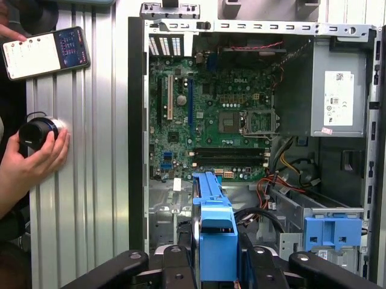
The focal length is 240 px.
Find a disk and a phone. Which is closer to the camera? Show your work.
Disk: pixel (214, 241), depth ≈ 13.2 cm
Phone: pixel (45, 50), depth ≈ 46.5 cm
Compare the depths: 13.2 < 46.5
Answer: disk
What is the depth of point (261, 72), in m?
0.473
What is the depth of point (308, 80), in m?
0.349
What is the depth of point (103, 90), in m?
0.484
